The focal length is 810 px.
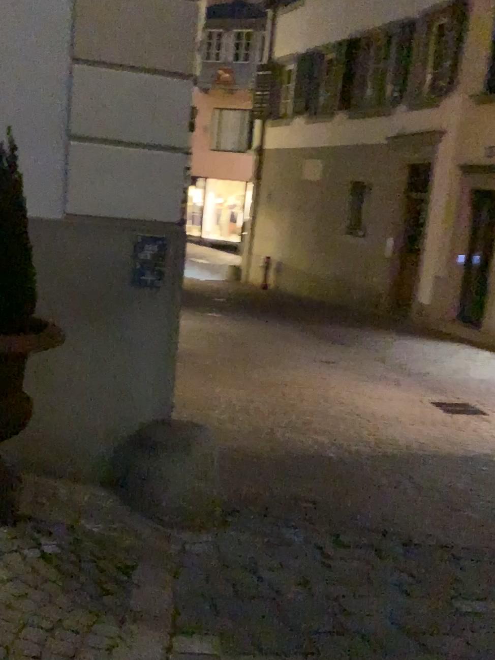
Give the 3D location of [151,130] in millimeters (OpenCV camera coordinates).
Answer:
(-421, -873, 3560)

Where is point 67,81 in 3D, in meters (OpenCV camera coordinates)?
(-0.77, -1.06, 3.45)

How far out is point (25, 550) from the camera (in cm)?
297

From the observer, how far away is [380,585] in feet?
10.8

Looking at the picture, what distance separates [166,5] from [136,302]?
4.23 ft

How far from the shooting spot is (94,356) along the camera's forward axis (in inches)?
144

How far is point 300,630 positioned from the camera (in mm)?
2828

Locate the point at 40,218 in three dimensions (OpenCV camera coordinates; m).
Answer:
(-0.90, -0.48, 3.50)

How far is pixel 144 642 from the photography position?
2.57 meters

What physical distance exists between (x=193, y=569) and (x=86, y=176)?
5.66 ft

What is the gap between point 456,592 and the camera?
3.28 metres

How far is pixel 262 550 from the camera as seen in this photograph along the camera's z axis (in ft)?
11.6

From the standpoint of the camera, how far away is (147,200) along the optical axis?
3.61 metres

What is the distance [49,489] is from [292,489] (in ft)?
4.66

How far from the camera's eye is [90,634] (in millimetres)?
2534
